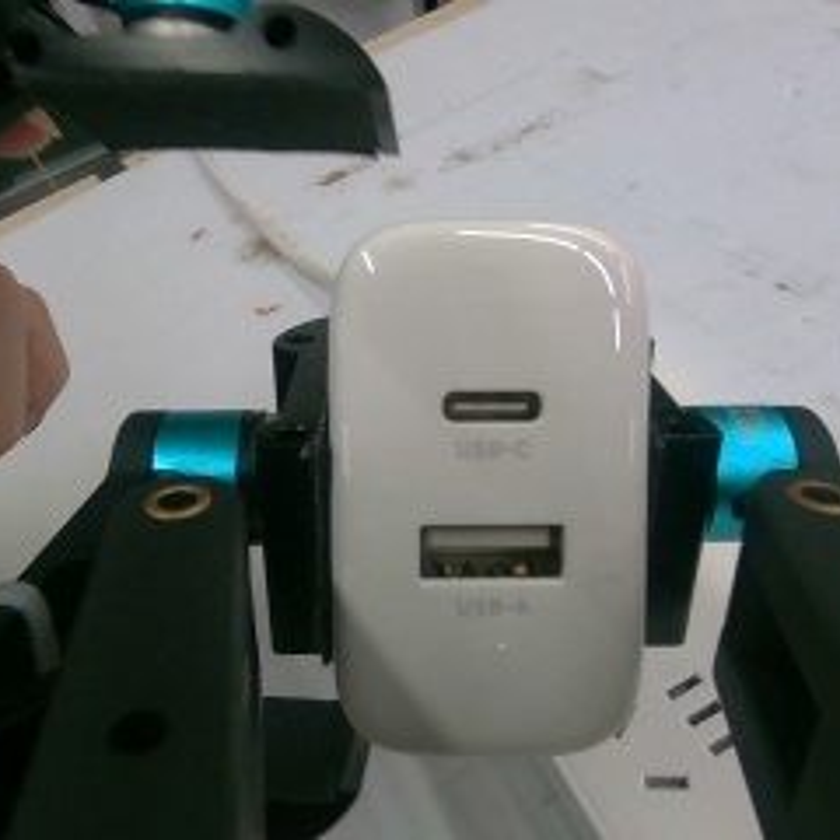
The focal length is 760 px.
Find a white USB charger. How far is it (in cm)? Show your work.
Pixel: (484, 481)
Opposite edges: (490, 222), (490, 754)
Apparent size = 754 - 222 = 532 px
True size ≈ 5.9 cm
Depth = focal length * true size / apparent size = 760 * 5.9 / 532 = 8.4 cm
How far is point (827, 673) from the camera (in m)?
0.059
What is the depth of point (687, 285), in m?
0.283
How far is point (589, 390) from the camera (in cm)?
8.2
